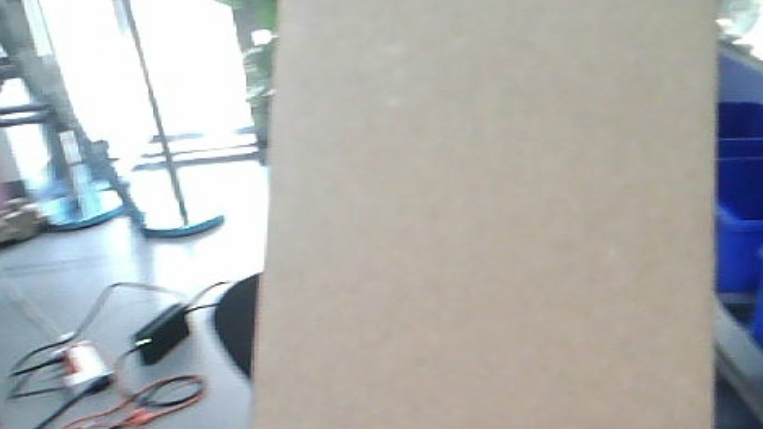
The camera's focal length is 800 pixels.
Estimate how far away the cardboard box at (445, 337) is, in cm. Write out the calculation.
Actual size ~ 4.6 cm
Opposite edges: (258, 335), (711, 340)
Size in the image = sqrt((711 - 258)**2 + (340 - 335)**2) = 453 px
Distance from the camera = focal length * actual size / size in the image = 800 * 4.6 / 453 = 8.1 cm
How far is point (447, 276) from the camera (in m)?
0.08
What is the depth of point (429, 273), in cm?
8.2
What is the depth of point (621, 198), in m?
0.08
